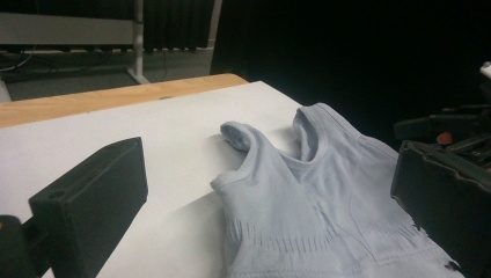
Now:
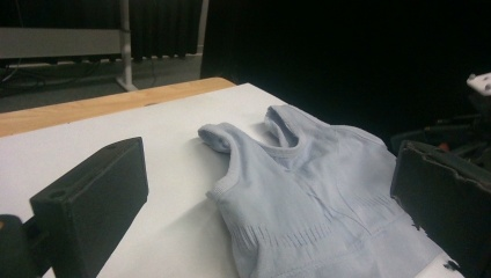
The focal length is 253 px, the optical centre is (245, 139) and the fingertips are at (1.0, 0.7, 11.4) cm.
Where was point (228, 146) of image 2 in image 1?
[248, 145]
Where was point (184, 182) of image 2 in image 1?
[199, 175]
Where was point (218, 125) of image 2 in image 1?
[241, 124]
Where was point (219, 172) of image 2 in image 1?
[232, 168]
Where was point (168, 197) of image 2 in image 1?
[181, 188]
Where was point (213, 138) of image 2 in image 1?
[235, 136]
